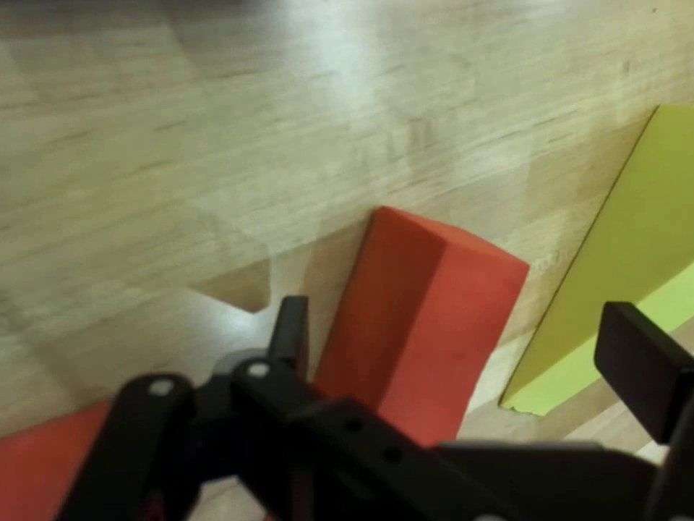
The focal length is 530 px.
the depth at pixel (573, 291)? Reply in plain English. The depth of pixel (573, 291) is 22.7 cm.
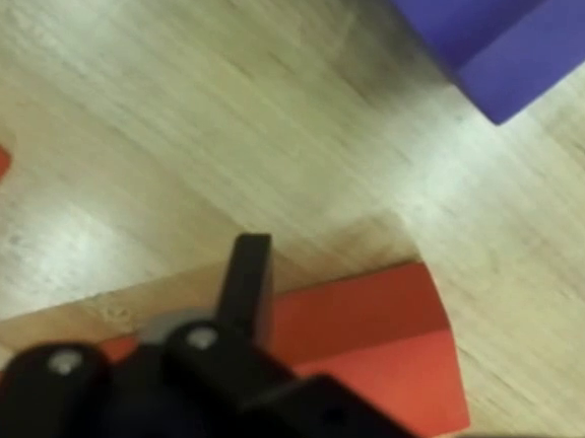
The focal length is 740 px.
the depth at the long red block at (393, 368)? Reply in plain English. The depth of the long red block at (393, 368) is 19.9 cm.
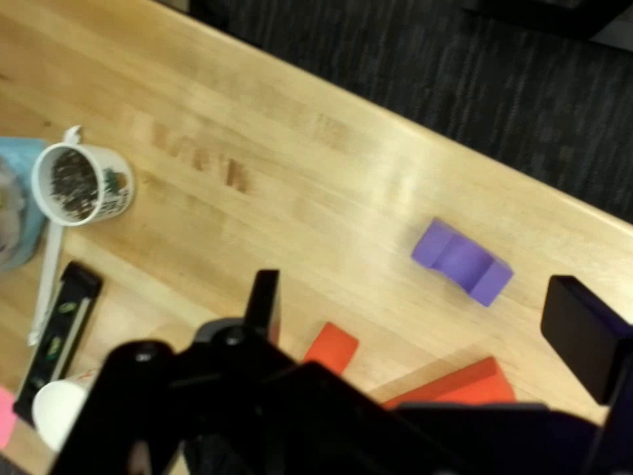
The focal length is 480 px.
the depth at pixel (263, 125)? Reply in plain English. The depth of pixel (263, 125) is 46.2 cm.
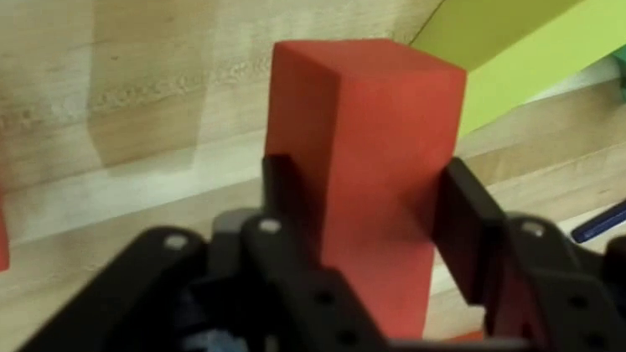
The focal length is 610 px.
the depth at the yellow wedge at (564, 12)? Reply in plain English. The depth of the yellow wedge at (564, 12) is 23.7 cm.
